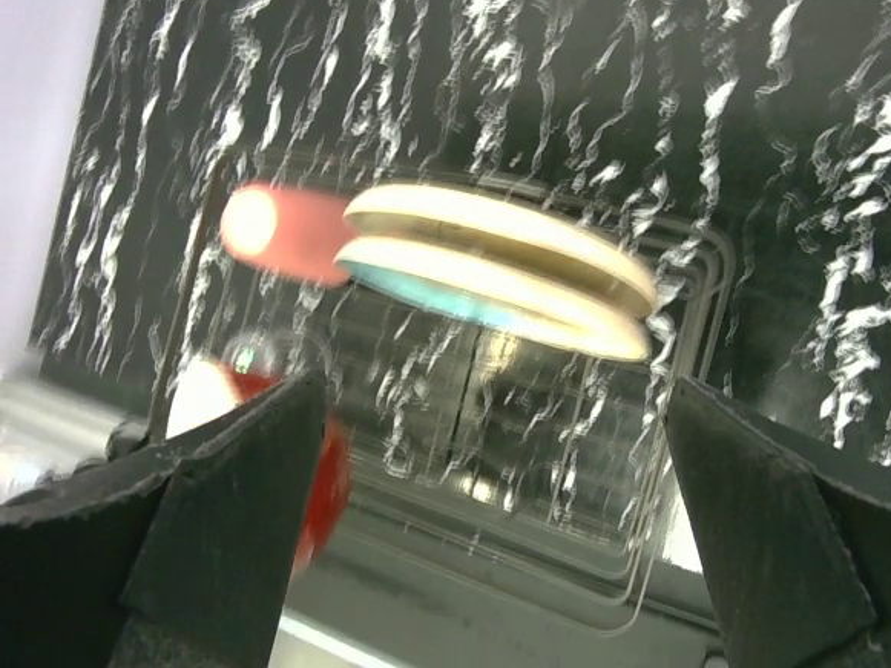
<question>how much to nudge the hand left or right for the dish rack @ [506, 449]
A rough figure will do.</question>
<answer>Something like 11 mm right.</answer>
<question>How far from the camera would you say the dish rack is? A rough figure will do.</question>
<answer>About 501 mm from the camera.</answer>
